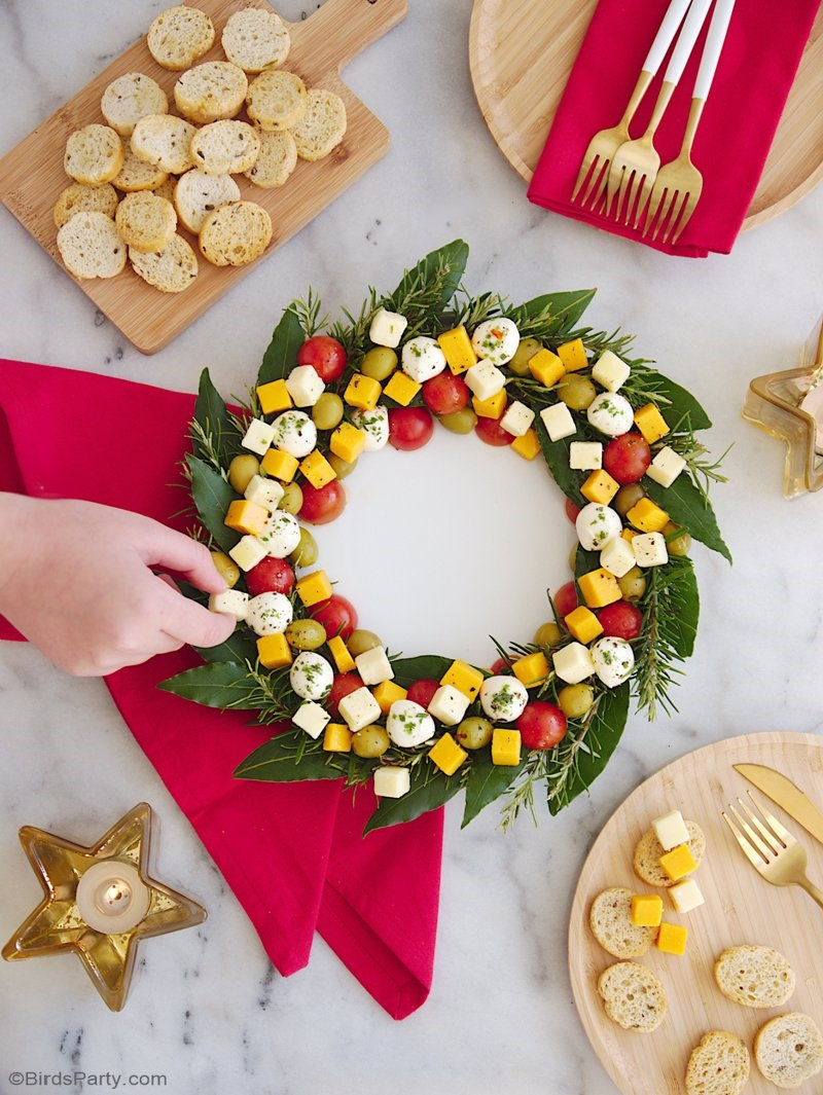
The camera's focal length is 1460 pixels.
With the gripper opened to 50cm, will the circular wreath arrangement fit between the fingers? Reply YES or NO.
YES
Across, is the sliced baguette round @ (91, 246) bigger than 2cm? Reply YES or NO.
YES
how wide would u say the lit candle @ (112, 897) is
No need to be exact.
4cm
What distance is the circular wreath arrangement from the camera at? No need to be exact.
75cm
